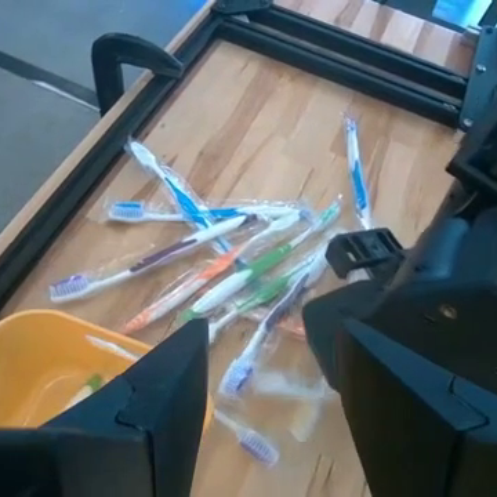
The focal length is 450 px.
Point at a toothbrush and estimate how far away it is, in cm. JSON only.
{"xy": [258, 446], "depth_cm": 32.2}
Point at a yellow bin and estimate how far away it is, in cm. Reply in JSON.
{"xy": [35, 359], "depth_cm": 30.4}
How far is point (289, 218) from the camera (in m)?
0.414
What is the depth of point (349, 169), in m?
0.463
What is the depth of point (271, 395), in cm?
34.1
